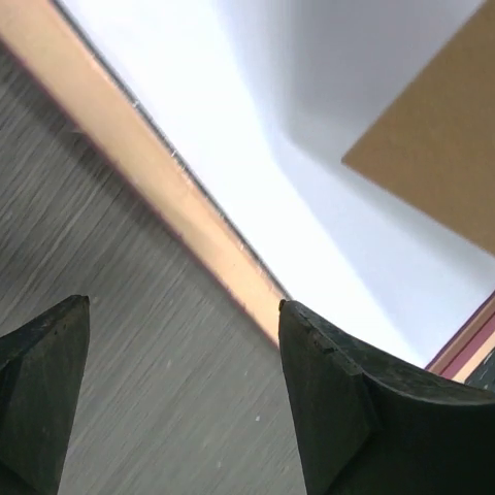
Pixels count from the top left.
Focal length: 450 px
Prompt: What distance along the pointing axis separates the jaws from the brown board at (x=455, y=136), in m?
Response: Around 0.043 m to go.

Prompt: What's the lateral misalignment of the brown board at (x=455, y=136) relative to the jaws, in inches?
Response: About 3.6 in right, I think.

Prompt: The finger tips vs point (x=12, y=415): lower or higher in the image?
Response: The finger tips are higher in the image.

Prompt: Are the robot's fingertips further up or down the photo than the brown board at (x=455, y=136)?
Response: In the photo, the robot's fingertips appear further down.

